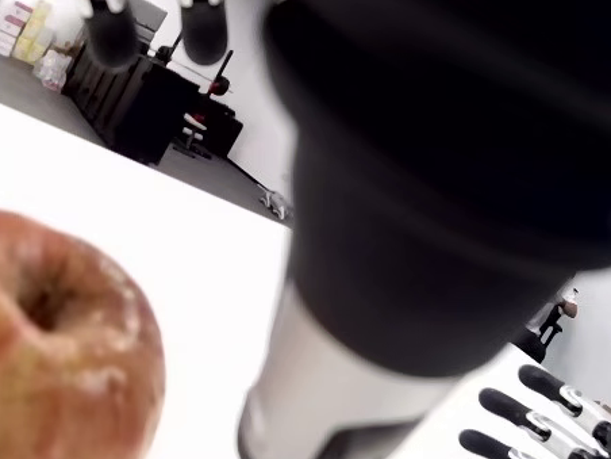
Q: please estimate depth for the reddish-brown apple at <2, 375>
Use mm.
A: 73
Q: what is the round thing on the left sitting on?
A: a white tabletop
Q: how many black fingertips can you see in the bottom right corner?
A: there are three of them.
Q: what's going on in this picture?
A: a close, tilted view from a robot shows an apple on a white tabletop, with a big black and white robot part in front and some dark equipment in the background.
